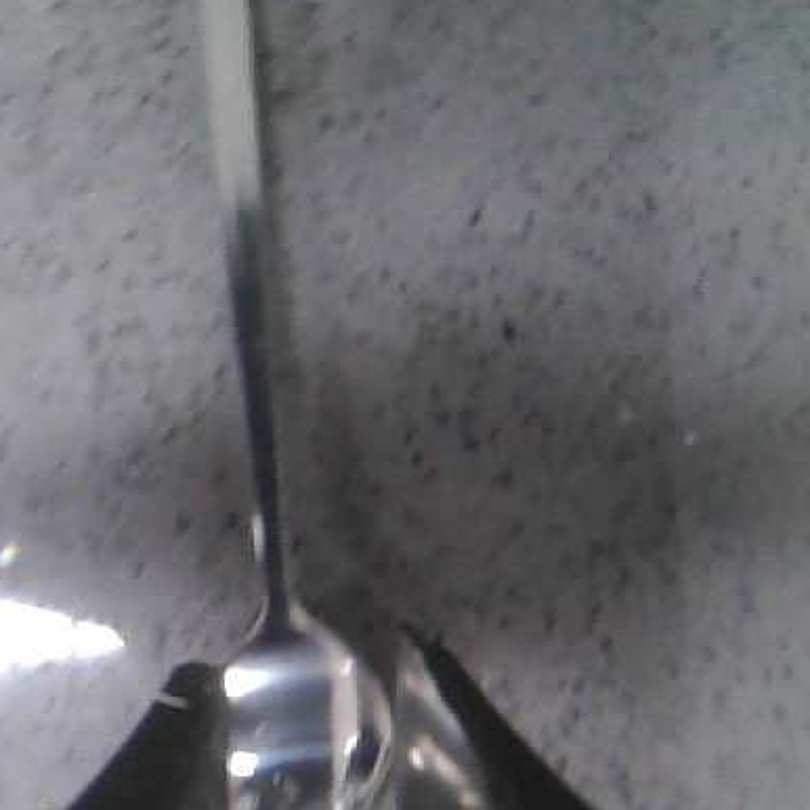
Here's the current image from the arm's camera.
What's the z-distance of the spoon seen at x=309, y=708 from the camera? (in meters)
About 0.184 m.

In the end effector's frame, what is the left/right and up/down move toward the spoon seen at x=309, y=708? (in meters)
Left 0.002 m / down 0.036 m.

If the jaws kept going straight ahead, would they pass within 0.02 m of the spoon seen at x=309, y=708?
no

